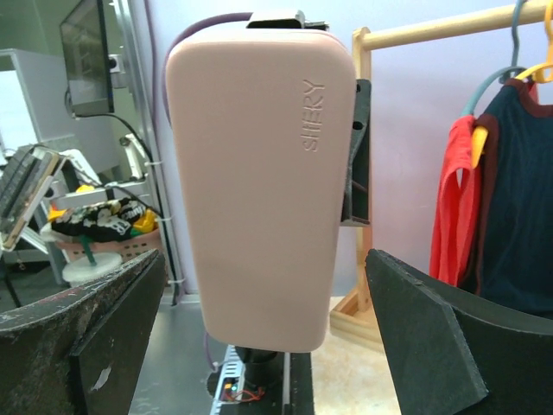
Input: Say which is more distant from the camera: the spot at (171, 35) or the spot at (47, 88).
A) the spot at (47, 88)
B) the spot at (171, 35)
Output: A)
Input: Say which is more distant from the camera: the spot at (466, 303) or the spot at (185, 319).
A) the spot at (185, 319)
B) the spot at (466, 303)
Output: A)
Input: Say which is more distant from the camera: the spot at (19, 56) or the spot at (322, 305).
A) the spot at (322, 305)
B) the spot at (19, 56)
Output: B)
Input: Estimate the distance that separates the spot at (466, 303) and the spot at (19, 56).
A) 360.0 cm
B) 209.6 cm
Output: A)
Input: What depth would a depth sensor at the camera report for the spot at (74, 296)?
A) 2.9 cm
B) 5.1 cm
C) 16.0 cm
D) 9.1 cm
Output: D)
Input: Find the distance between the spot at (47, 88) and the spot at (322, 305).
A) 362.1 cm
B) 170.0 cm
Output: A)
